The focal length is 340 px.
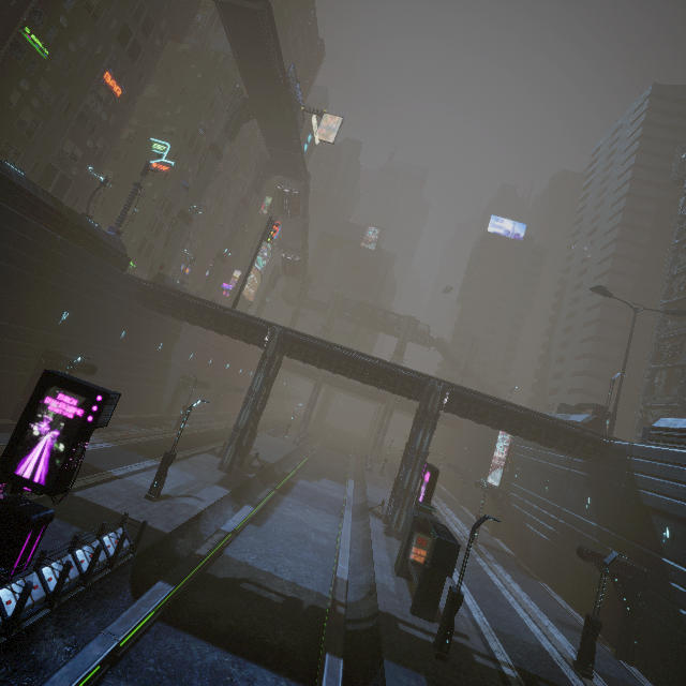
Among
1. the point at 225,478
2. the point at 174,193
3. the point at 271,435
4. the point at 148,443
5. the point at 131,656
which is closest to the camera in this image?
the point at 131,656

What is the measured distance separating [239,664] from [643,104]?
96995mm

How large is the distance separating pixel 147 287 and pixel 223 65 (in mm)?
35305

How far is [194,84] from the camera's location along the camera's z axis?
44.4 m

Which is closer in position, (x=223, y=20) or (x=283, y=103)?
(x=223, y=20)

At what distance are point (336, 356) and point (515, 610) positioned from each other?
770 inches

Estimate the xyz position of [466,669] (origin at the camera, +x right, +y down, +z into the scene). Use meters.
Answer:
(4.83, 12.73, 13.38)

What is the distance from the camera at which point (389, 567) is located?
2003 centimetres

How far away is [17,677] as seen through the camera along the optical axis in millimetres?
8359

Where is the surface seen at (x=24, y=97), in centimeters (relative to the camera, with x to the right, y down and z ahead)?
(-2375, -1832, 2555)

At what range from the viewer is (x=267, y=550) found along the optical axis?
1936 cm

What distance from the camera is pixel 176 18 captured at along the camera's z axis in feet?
123

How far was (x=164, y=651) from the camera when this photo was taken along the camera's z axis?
428 inches

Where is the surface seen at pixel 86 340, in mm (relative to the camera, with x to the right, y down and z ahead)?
(-19717, -206, 26344)

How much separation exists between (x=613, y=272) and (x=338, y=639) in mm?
68903

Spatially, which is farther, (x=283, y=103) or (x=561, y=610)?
(x=283, y=103)

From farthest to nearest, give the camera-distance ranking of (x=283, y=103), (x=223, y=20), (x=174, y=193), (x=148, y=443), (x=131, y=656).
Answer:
(x=174, y=193) > (x=283, y=103) > (x=223, y=20) > (x=148, y=443) > (x=131, y=656)

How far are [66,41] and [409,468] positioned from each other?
4437 cm

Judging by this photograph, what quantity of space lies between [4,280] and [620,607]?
4056cm

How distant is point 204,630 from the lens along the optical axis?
12219 millimetres

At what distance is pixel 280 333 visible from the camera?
1112 inches

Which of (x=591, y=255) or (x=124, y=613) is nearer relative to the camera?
(x=124, y=613)

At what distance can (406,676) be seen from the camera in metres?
11.9
